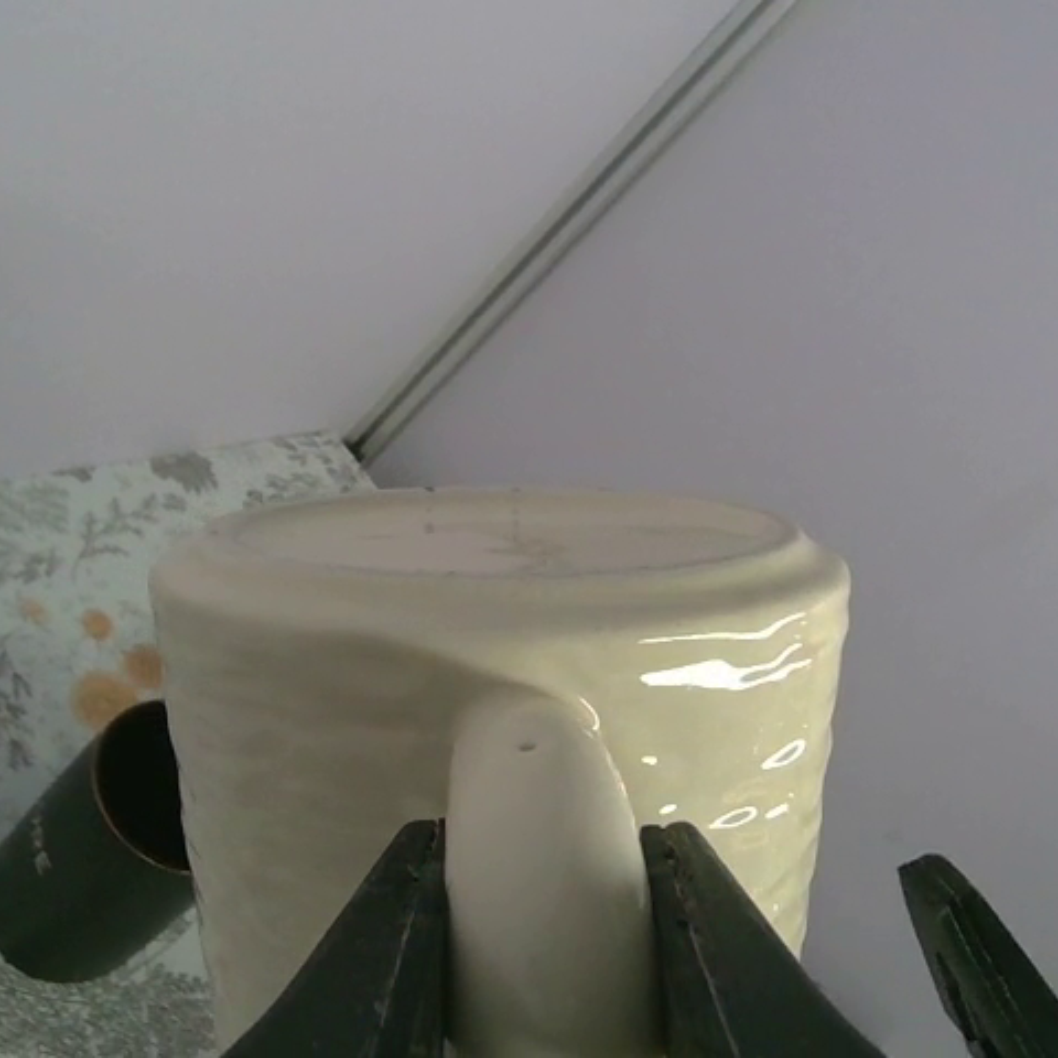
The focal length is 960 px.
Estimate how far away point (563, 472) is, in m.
0.86
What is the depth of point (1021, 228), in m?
0.69
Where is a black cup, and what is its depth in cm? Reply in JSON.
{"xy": [87, 882], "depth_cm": 38.3}
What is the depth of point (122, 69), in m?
0.39
